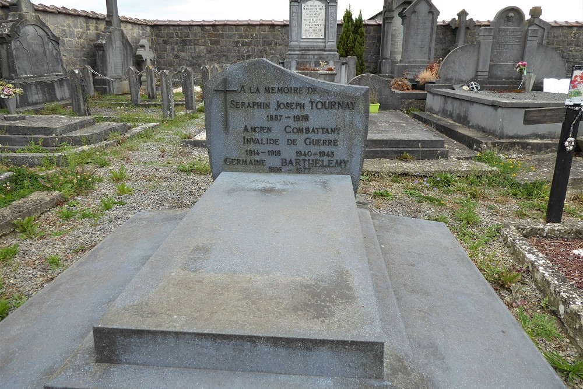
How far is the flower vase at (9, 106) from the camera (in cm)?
755.5
